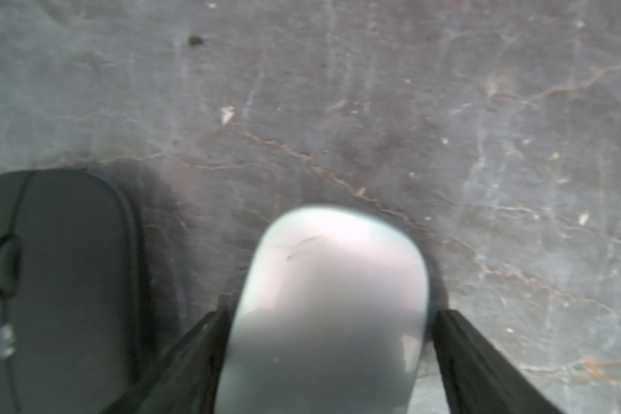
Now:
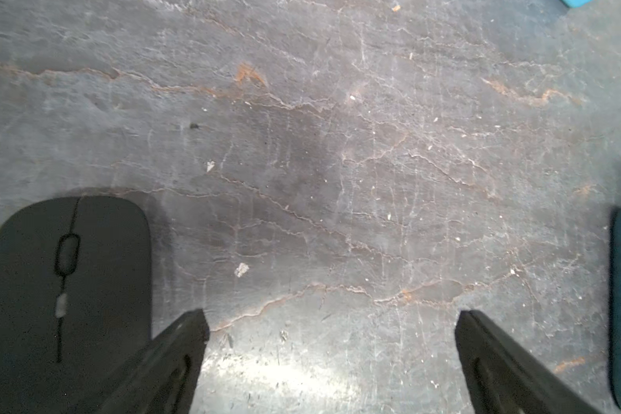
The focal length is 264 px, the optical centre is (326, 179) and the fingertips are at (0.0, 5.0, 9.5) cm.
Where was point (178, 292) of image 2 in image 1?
[196, 306]
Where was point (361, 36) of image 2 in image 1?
out of view
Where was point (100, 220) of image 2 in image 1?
[52, 213]
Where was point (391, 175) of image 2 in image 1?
[606, 128]
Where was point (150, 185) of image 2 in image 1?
[142, 149]
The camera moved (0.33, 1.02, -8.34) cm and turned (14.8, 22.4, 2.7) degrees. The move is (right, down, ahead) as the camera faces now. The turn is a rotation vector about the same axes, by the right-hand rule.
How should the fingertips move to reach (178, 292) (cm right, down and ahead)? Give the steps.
Same point in image 1: (196, 306)
Lens distortion: small
With the camera's turn undone = (196, 306) rotated by (-14.8, -22.4, -2.7) degrees = (-24, 502)
Shift in y = 502 - 292 = 210 px
Pixels from centre = 502 - 179 = 323 px
Depth = (focal length * move down - pixels from centre * move ahead) / shift = (264 * 1.02 - 323 * (-8.34)) / 210 = (269.28 - (-2693.82)) / 210 = 2963.1 / 210 = 14.1 cm
Right of the camera ~ -7.9 cm
Down from the camera ~ 5.7 cm
Offset = (right, down, depth) - fingertips = (-7.9, 5.7, 14.1) - (0.0, 5.0, 9.5) = (-7.9, 0.7, 4.6) cm
Between the fingers? no
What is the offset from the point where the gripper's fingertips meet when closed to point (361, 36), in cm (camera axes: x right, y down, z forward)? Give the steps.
Same point in image 1: out of view, so can't triangulate
Depth by eye ~ 20.3 cm
Right of the camera ~ 2.6 cm
Down from the camera ~ -10.3 cm
Offset = (right, down, depth) - fingertips = (2.6, -10.3, 20.3) - (0.0, 5.0, 9.5) = (2.6, -15.3, 10.8) cm
Between the fingers? no
